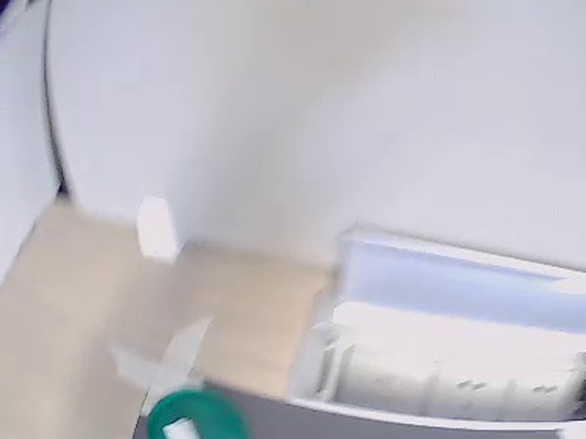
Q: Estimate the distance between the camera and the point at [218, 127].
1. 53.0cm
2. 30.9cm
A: 2
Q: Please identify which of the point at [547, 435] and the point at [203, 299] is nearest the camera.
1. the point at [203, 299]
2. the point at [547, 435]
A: 2
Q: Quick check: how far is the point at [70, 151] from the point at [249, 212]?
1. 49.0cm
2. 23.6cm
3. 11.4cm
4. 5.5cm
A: 2
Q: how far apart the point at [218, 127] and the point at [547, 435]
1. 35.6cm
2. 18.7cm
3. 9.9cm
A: 1
